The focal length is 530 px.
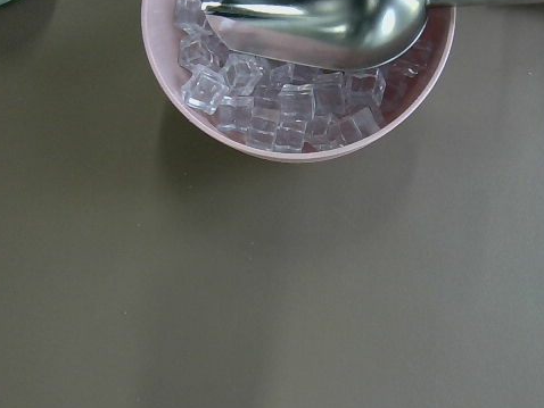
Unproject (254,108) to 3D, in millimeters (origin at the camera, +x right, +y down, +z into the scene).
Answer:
(-12, -67, 374)

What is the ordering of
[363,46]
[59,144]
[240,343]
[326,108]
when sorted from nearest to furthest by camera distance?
1. [363,46]
2. [326,108]
3. [240,343]
4. [59,144]

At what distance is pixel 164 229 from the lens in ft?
1.364

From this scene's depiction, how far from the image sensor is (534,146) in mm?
403

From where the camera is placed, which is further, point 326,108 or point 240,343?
point 240,343

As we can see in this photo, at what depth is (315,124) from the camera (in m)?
0.364

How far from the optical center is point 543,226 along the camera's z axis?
15.40 inches

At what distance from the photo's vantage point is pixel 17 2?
463 millimetres

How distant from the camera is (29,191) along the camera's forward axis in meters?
0.430

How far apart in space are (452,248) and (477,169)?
6.5cm

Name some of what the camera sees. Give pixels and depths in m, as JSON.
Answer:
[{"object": "pink ice bowl", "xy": [299, 98], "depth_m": 0.367}]

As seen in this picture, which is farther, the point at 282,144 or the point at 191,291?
the point at 191,291

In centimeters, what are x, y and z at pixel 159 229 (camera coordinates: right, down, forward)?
(-8.7, 2.0, 41.6)

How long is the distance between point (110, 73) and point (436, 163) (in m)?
0.274

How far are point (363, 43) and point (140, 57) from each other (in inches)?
7.95

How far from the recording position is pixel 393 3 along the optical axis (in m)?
0.319

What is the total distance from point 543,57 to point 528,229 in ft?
0.464

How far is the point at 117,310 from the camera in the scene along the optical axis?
0.407 metres
